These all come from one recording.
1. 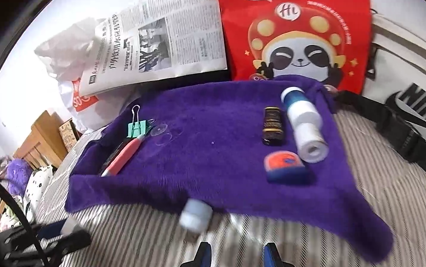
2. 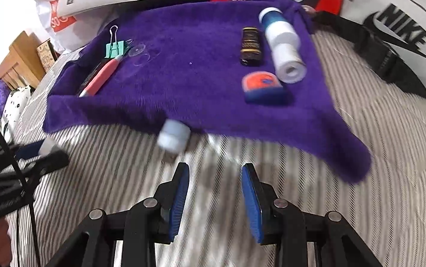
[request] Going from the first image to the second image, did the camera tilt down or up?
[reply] Down.
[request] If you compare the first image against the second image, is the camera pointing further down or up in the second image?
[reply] Down.
